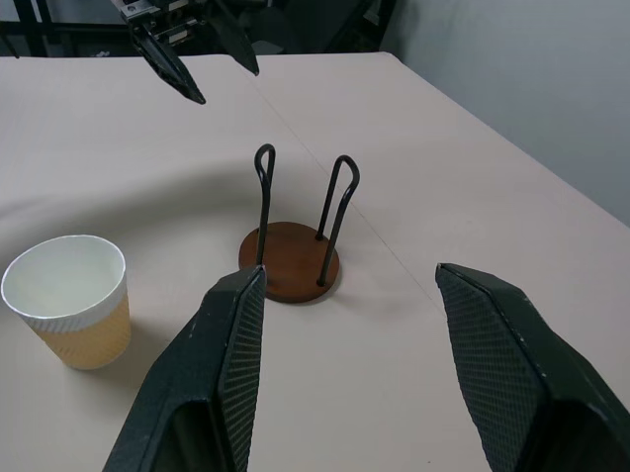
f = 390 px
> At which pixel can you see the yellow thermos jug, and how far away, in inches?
No yellow thermos jug in this image
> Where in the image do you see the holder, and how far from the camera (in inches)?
(x=291, y=260), 15.3 inches
